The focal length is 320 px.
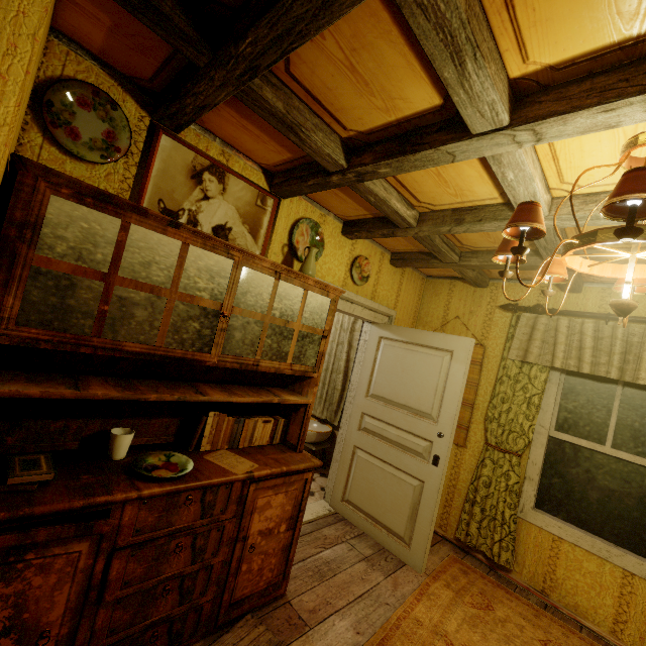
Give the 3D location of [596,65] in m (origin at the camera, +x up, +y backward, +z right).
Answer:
(0.87, -1.08, 0.92)

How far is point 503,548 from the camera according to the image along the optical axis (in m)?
3.04

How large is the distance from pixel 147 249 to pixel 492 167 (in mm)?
1668

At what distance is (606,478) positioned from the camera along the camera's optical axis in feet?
9.22

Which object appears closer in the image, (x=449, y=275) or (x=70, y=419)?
(x=70, y=419)

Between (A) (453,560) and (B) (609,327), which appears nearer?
(B) (609,327)

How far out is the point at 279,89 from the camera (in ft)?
4.90

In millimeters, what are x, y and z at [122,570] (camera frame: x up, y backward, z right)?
(-1119, -1459, -905)

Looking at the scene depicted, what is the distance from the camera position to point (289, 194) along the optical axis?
7.91ft

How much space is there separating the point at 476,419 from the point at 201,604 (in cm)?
295

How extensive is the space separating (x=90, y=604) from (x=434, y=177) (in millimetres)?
2670

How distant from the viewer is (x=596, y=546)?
2695 mm

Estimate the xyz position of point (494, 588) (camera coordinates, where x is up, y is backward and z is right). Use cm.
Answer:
(-235, -285, 151)

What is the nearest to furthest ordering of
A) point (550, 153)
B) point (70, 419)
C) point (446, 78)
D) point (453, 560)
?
point (446, 78)
point (550, 153)
point (70, 419)
point (453, 560)

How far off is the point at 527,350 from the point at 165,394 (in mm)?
3160

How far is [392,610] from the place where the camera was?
2.37m

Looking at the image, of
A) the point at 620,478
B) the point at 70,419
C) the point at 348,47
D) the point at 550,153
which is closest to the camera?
the point at 348,47

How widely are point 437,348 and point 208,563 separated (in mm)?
2419

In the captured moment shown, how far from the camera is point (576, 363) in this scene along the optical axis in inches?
114

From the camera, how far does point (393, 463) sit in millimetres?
3152

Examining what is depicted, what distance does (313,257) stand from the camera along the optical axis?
2.45 meters

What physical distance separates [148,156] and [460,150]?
166 centimetres

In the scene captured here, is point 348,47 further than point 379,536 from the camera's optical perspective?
No
